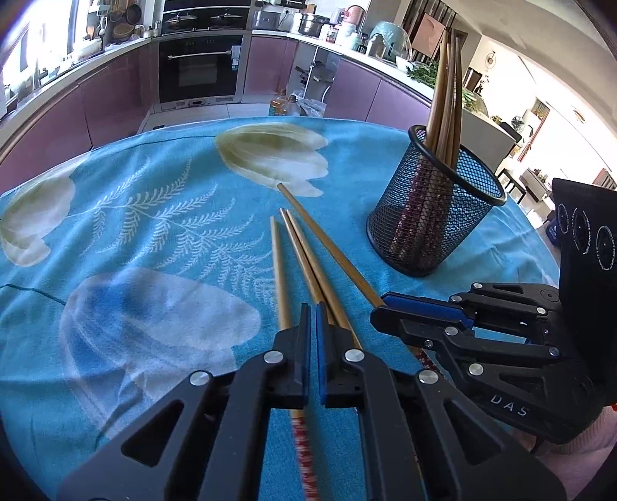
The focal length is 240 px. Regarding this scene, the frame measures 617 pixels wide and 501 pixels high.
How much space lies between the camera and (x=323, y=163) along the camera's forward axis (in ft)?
0.839

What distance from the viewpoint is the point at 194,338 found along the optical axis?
4.92 inches

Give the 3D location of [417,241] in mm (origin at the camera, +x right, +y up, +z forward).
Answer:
(86, 7, 173)

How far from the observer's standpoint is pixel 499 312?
10.8 cm

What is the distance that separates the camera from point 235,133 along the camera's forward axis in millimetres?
235

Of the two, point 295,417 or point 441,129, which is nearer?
point 295,417

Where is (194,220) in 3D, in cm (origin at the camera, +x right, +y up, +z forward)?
(-9.1, 2.4, 17.5)

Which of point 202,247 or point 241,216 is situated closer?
point 202,247

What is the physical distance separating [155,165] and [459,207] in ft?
0.857

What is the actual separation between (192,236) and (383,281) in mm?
152

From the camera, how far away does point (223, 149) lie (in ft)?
0.729

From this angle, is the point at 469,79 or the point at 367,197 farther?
the point at 469,79

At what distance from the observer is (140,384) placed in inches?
3.82

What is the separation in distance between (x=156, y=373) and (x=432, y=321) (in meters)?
0.159

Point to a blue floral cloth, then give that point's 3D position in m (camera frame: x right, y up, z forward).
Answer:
[154, 231], at (-0.120, 0.015, 0.158)

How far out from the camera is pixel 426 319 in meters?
0.114

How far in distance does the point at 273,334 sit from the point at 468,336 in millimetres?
111

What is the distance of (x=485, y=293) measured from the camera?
4.98 inches
